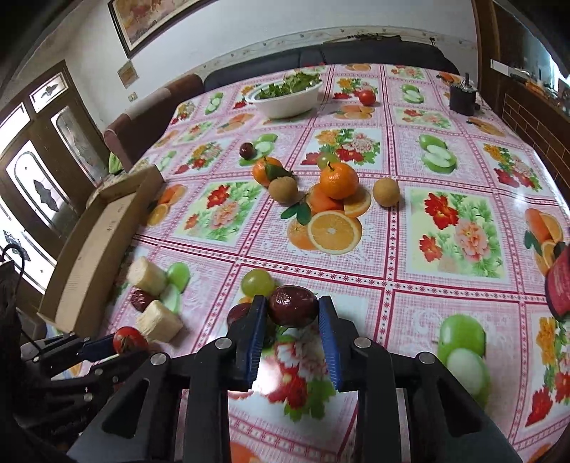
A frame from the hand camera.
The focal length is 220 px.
Who is nearer to the camera, the green grape at (257, 281) or the dark red plum at (292, 306)? dark red plum
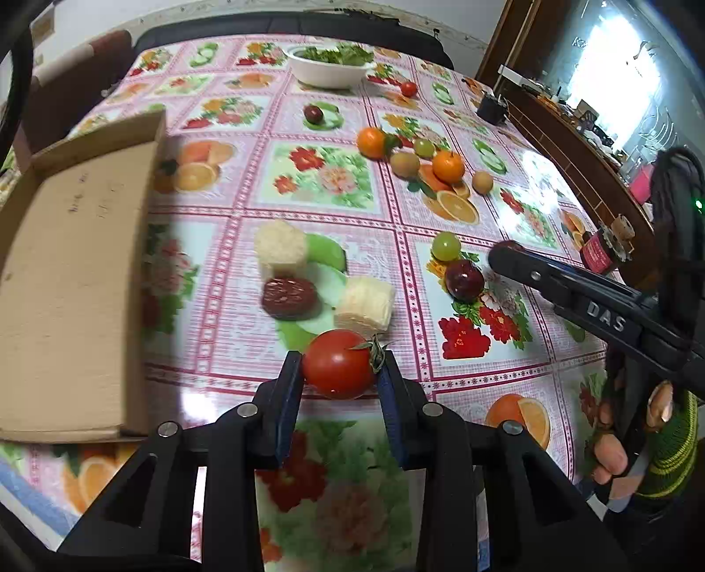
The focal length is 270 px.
Who is nearer to the camera, the brown date at (289, 297) or the point at (217, 245)? brown date at (289, 297)
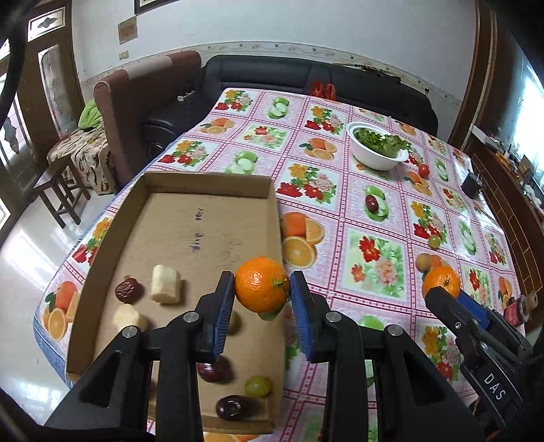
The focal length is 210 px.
Who is nearer to the camera, the shallow brown cardboard tray at (177, 181) or the wrinkled dark red date at (126, 290)? wrinkled dark red date
